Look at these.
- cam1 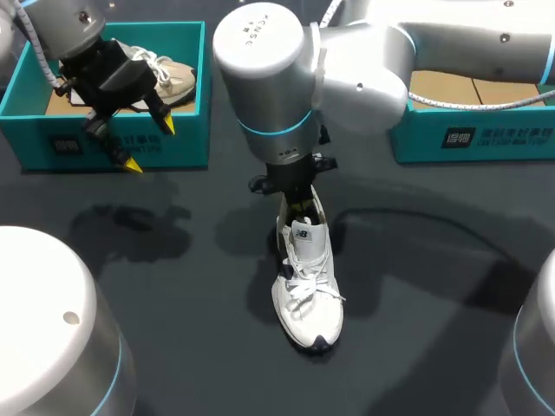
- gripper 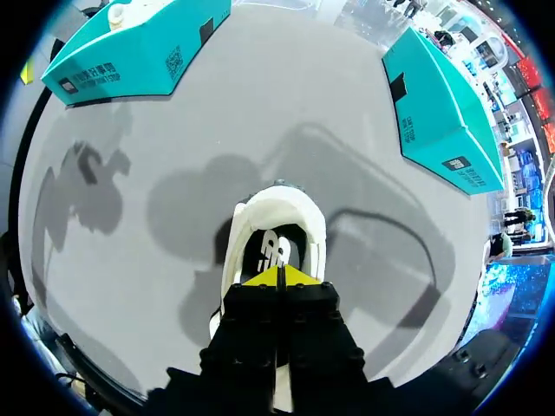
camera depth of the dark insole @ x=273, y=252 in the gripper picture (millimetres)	175
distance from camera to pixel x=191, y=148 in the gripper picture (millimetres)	210
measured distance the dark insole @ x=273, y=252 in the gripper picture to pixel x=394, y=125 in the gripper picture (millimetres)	313
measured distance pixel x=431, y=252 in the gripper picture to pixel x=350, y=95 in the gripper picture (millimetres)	343
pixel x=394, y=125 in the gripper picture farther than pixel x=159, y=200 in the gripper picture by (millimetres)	83
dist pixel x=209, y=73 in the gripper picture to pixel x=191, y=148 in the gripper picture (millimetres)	137
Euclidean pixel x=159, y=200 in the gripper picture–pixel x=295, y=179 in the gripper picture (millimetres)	177
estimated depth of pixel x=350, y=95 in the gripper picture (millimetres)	267
